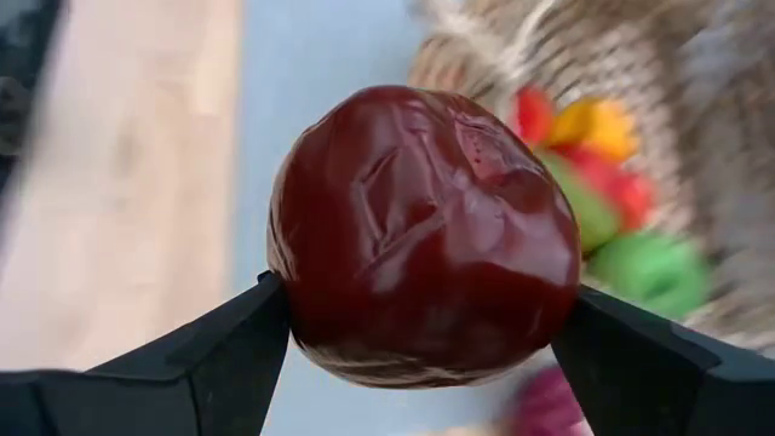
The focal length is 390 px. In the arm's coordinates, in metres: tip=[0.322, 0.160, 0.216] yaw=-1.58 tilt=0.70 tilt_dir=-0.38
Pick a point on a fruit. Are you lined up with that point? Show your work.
Fruit: pixel (296, 302)
Where the gripper would land, going straight down: (424, 287)
Gap right in the image ≈ -0.035 m
Gap up in the image ≈ -0.005 m
Image right, in the arm's axes = (cos(yaw), sin(yaw)) = (cos(-1.58), sin(-1.58)) = (-0.009, -1.000)
Image up, in the arm's axes = (-sin(yaw), cos(yaw)) = (1.000, -0.009)
Move = gap right × image right + gap up × image up = -0.035 × (-0.009, -1.000) + (-0.005) × (1.000, -0.009) = (-0.005, 0.035) m
Goal = tip + move = (0.322, 0.160) + (-0.005, 0.035) = (0.317, 0.195) m
Length of the move = √((-0.005)² + 0.035²) = 0.035 m
Lined up (within 0.02 m)? 0.035 ≥ 0.02, so no
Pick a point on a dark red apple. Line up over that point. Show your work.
Dark red apple: pixel (424, 236)
Where the gripper would land, going straight down: (424, 287)
Gap right in the image ≈ -0.013 m
Gap up in the image ≈ 0.005 m
Image right, in the arm's axes = (cos(yaw), sin(yaw)) = (cos(-1.58), sin(-1.58)) = (-0.009, -1.000)
Image up, in the arm's axes = (-sin(yaw), cos(yaw)) = (1.000, -0.009)
Move = gap right × image right + gap up × image up = -0.013 × (-0.009, -1.000) + 0.005 × (1.000, -0.009) = (0.005, 0.013) m
Goal = tip + move = (0.322, 0.160) + (0.005, 0.013) = (0.327, 0.173) m
Length of the move = √(0.005² + 0.013²) = 0.014 m
Already lined up (within 0.02 m)? 0.014 < 0.02, so yes
